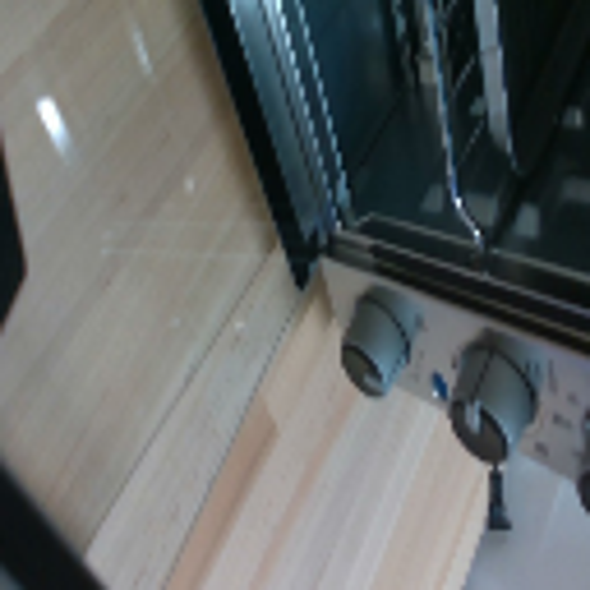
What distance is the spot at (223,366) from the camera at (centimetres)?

29.5

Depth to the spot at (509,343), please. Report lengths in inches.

10.0

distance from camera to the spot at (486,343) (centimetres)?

26.2

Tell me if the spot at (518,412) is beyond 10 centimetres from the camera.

yes

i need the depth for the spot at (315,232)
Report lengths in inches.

11.9

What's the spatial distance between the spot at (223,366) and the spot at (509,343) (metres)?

0.139

